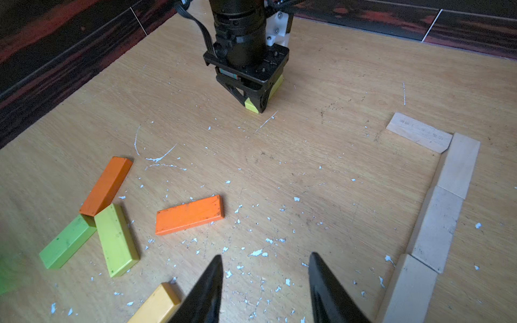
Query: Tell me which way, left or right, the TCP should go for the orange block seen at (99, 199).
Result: left
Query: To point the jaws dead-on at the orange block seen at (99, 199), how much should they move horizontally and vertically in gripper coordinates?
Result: left 24.0 cm, down 7.9 cm
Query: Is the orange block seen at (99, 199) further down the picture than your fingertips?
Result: no
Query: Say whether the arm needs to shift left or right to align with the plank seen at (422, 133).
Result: right
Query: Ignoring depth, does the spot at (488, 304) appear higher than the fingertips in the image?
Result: no
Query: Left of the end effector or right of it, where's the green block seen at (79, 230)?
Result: left
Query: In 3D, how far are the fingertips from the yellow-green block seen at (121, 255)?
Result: 22.8 cm
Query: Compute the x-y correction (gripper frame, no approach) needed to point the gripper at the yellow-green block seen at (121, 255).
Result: left 17.7 cm, down 11.3 cm
